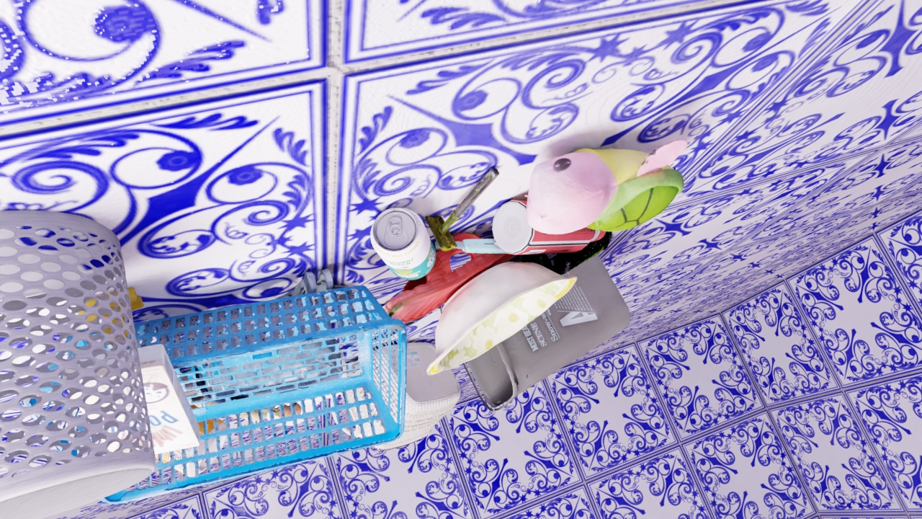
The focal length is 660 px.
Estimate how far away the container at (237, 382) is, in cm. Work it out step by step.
Edge pixels: (111, 495), (390, 439)
Physical size across the line of sight ≈ 32.4 cm
Apparent size = √((390 − 111)² + (495 − 439)²) = 285 px
Distance from the camera = focal length × physical size / apparent size = 660 × 32.4 / 285 = 75.0 cm
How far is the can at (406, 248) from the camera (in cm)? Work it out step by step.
Edge pixels: (403, 207), (403, 279)
Physical size across the line of sight ≈ 7.3 cm
Apparent size = 279 − 207 = 72 px
Distance from the camera = focal length × physical size / apparent size = 660 × 7.3 / 72 = 66.9 cm
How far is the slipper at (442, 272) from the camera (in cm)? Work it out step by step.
Edge pixels: (405, 322), (507, 254)
Physical size across the line of sight ≈ 15.1 cm
Apparent size = √((507 − 405)² + (322 − 254)²) = 123 px
Distance from the camera = focal length × physical size / apparent size = 660 × 15.1 / 123 = 81.0 cm
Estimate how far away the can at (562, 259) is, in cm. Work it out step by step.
Edge pixels: (512, 260), (612, 234)
Physical size across the line of sight ≈ 13.9 cm
Apparent size = √((612 − 512)² + (260 − 234)²) = 103 px
Distance from the camera = focal length × physical size / apparent size = 660 × 13.9 / 103 = 89.1 cm
